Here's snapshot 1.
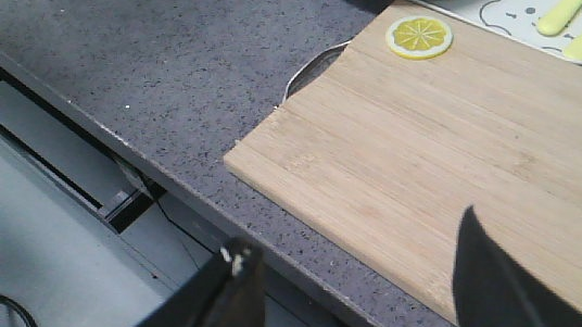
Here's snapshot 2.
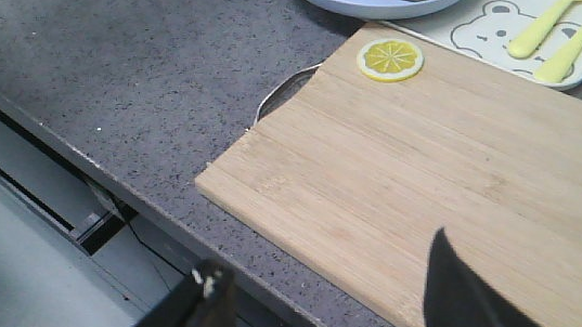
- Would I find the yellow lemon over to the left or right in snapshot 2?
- right
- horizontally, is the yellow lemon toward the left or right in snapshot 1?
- right
